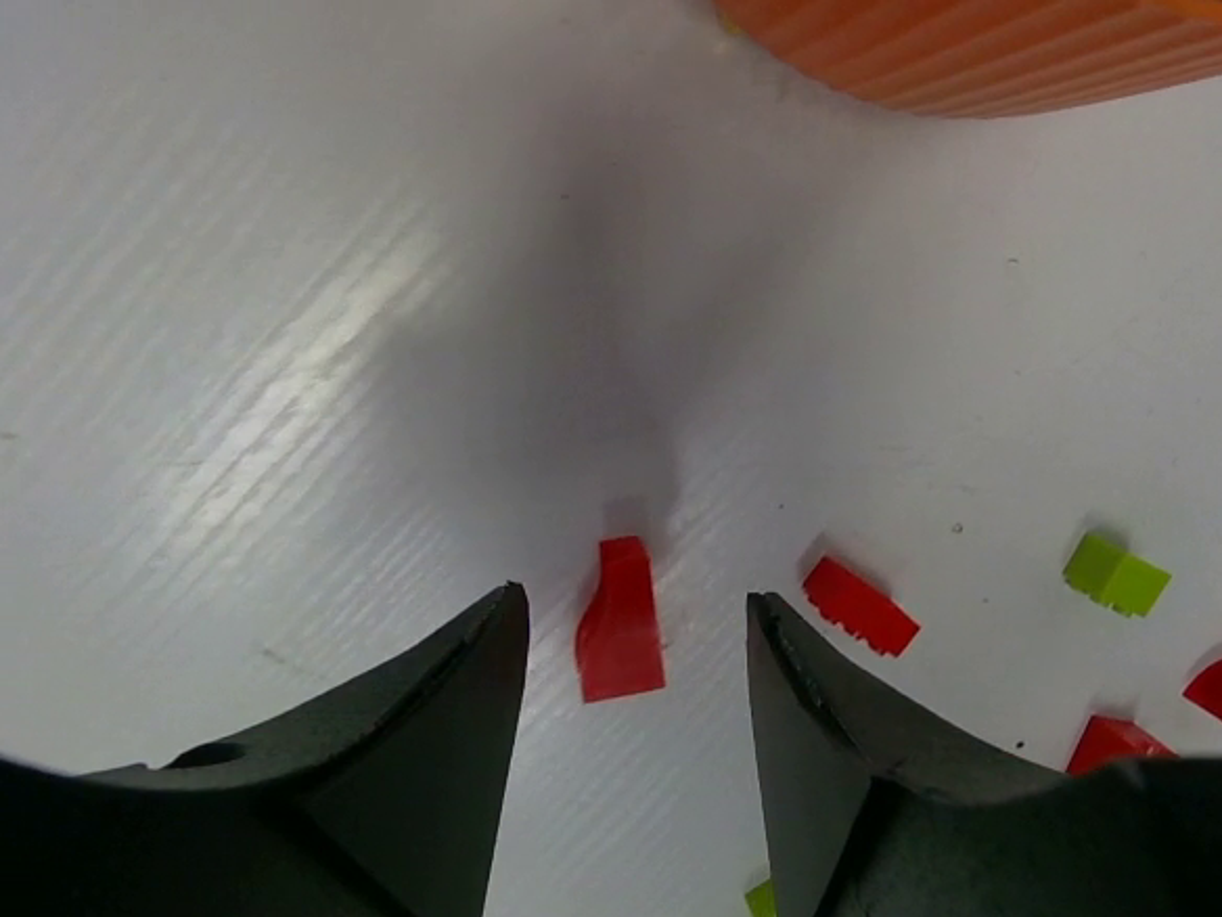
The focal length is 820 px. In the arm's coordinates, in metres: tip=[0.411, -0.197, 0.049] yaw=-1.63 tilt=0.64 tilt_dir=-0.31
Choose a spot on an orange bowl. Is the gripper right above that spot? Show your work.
Orange bowl: at (932, 57)
Going straight down, the gripper lands at: (615, 550)
Error right in the image ≈ 0.041 m
Error up in the image ≈ 0.089 m
Image right, in the arm's axes = (cos(yaw), sin(yaw)) = (cos(-1.63), sin(-1.63)) = (-0.059, -0.998)
Image up, in the arm's axes = (-sin(yaw), cos(yaw)) = (0.998, -0.059)
Move = error right · image right + error up · image up = 0.041 · (-0.059, -0.998) + 0.089 · (0.998, -0.059) = (0.086, -0.046) m
Goal = tip + move = (0.411, -0.197) + (0.086, -0.046) = (0.497, -0.243) m
Distance to move = √(0.086² + (-0.046)²) = 0.098 m
Lined up (within 0.02 m)? 0.098 ≥ 0.02, so no
